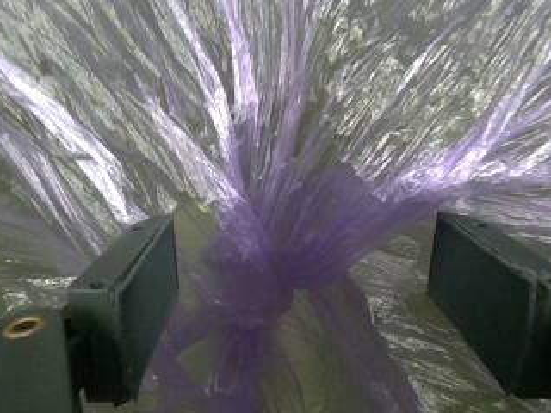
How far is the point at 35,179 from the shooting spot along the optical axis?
0.394ft

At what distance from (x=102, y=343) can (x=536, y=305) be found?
0.07 meters

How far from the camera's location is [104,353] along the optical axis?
2.46 inches

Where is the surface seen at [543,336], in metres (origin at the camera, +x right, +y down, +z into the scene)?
(0.046, 0.022, 0.065)

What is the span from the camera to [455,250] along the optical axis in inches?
3.43

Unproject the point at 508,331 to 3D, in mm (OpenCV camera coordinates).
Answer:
(44, 23, 70)

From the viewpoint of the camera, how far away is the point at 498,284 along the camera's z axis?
7.3 centimetres

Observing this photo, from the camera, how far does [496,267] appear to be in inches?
2.89

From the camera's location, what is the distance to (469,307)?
0.270 ft

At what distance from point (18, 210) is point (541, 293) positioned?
0.482 feet

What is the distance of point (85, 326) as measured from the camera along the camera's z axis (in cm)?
6.1

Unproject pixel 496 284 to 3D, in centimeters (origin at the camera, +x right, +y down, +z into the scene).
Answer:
(4.3, 1.5, 7.3)

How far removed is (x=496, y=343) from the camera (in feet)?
0.24

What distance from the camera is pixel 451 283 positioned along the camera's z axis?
89 millimetres
